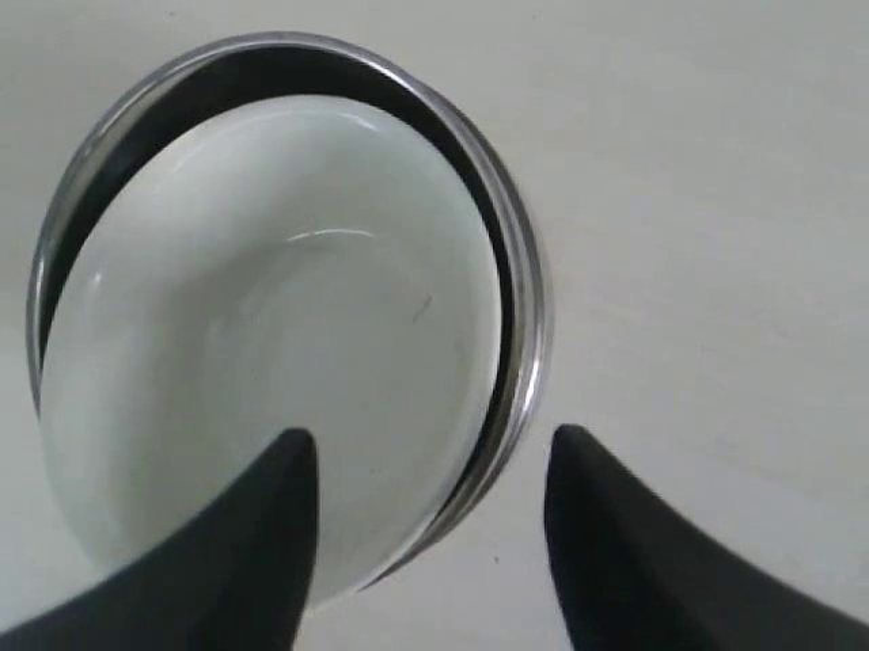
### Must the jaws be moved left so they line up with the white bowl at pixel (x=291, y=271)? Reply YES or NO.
YES.

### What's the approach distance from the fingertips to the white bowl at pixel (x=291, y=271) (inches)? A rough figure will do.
~4 in.

